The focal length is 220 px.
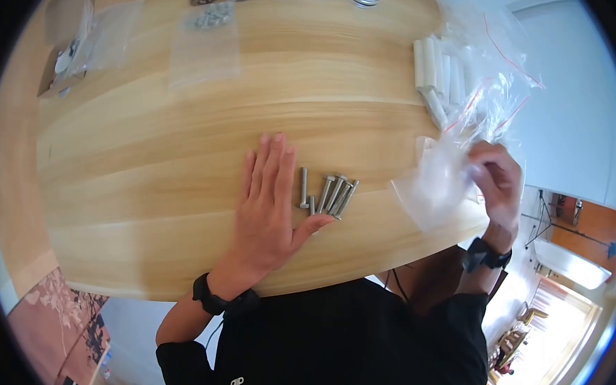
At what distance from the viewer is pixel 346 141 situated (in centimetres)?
29.9

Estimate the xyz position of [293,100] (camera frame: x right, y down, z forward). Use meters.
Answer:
(-0.019, -0.124, 0.271)

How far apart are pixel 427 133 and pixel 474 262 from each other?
9.30 inches

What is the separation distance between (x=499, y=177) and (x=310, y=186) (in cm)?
25.9

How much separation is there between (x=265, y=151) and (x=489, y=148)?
276 millimetres

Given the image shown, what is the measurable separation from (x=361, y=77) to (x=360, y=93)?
1.09 inches

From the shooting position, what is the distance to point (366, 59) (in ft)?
0.909

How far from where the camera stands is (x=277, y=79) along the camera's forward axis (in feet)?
0.858

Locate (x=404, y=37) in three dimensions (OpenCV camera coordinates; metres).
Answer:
(0.174, -0.282, 0.284)

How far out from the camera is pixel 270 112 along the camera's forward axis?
0.268 metres

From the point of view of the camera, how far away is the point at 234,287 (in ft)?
0.810

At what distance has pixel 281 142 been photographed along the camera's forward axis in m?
0.266

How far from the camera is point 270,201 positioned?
25.1 cm

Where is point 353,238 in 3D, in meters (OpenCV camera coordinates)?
(0.074, 0.074, 0.337)

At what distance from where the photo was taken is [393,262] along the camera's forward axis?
0.363 m

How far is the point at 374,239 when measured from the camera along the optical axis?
0.344m
